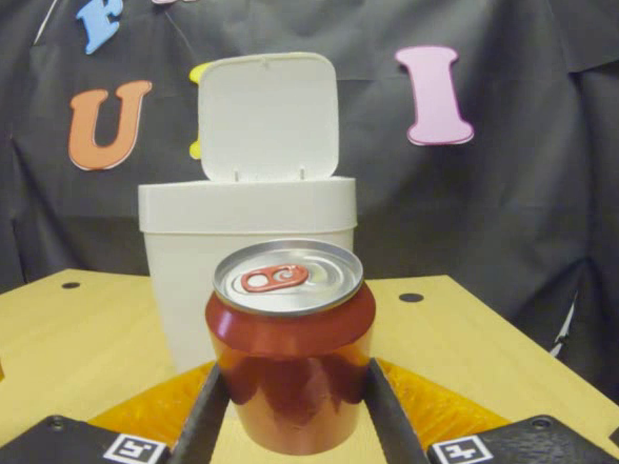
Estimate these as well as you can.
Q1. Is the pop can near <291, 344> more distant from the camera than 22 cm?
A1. no

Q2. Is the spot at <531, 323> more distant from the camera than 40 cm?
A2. yes

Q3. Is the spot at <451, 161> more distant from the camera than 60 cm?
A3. yes

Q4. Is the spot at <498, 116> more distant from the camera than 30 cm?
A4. yes

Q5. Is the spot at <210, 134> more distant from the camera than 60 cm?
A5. no

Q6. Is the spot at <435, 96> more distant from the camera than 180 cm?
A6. no

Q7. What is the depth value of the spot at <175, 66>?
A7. The depth is 79.4 cm.

